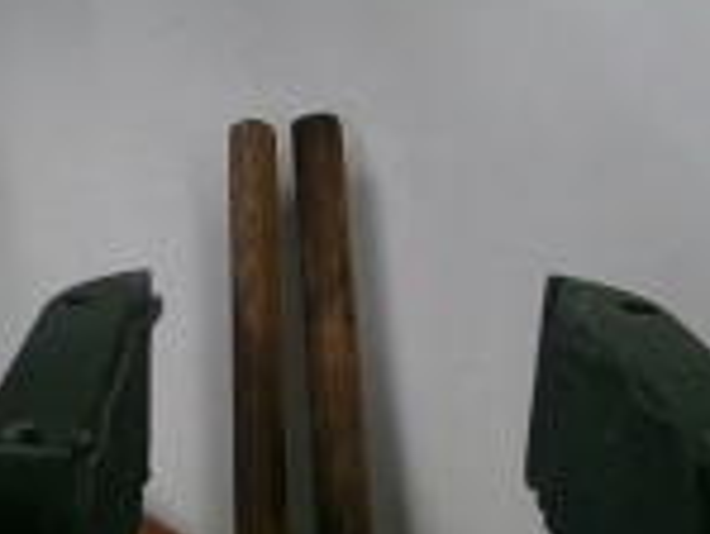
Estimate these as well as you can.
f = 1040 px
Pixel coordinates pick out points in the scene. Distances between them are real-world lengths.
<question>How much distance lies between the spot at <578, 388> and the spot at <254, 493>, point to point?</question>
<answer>4.9 centimetres</answer>
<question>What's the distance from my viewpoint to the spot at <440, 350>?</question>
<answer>14.3 centimetres</answer>
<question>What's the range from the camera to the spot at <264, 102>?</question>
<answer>16.2 centimetres</answer>
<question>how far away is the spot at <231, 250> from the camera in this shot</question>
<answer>13.6 centimetres</answer>
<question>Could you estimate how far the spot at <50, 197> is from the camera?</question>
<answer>15.3 centimetres</answer>
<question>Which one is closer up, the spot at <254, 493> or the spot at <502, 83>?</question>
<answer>The spot at <254, 493></answer>
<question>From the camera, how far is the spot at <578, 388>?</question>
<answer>8.7 centimetres</answer>
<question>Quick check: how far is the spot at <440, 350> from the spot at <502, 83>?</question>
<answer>4.6 centimetres</answer>
